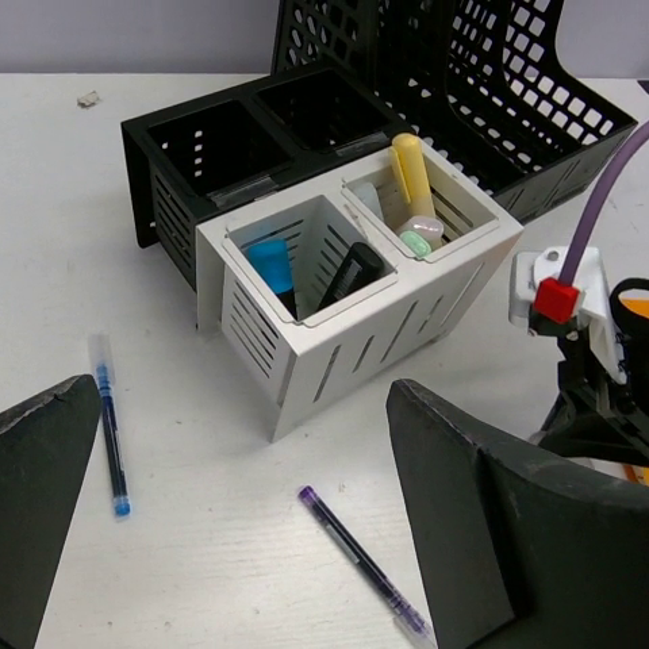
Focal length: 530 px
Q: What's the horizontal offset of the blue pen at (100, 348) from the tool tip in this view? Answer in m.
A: 0.121 metres to the left
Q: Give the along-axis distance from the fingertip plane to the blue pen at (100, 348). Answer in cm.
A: 17.0 centimetres
